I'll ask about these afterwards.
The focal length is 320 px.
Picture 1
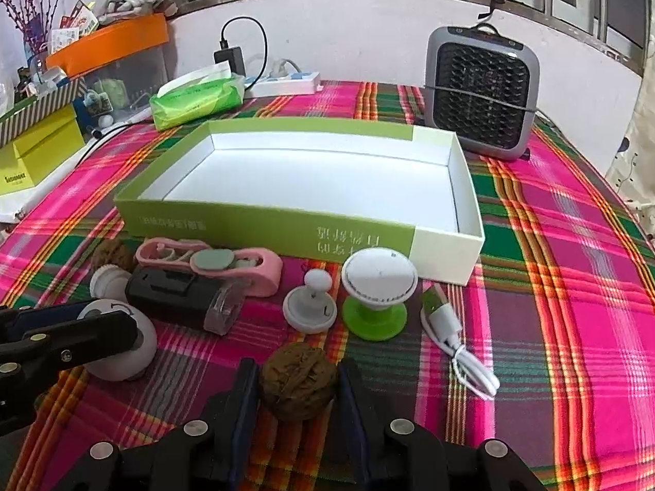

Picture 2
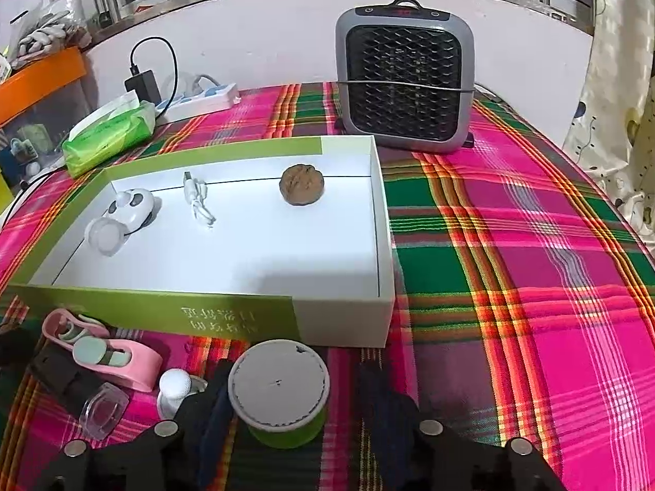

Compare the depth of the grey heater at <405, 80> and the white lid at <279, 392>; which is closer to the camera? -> white lid
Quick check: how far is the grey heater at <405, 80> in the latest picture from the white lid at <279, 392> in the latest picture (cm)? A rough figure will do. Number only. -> 24
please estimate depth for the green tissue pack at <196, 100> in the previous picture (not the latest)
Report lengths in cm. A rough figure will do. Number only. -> 38
